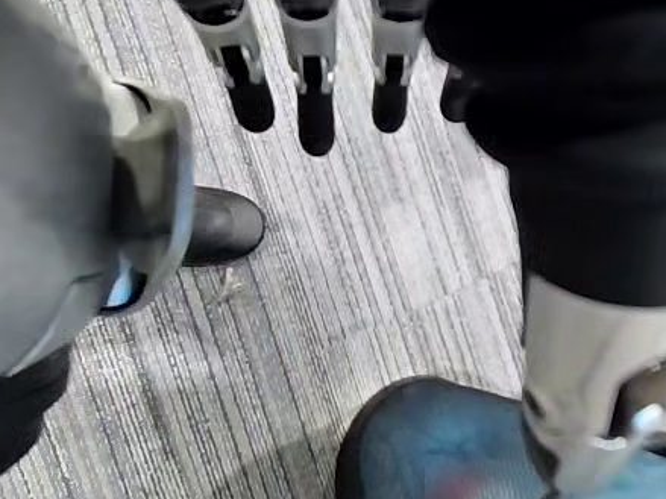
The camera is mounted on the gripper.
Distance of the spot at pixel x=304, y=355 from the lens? Close to 0.43 m.
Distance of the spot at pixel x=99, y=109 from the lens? Close to 0.10 m.
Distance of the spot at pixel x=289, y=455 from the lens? Close to 0.42 m.
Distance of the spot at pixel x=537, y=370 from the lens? Close to 0.06 m.
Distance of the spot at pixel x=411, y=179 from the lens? Close to 0.48 m.
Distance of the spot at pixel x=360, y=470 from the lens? Close to 0.39 m.
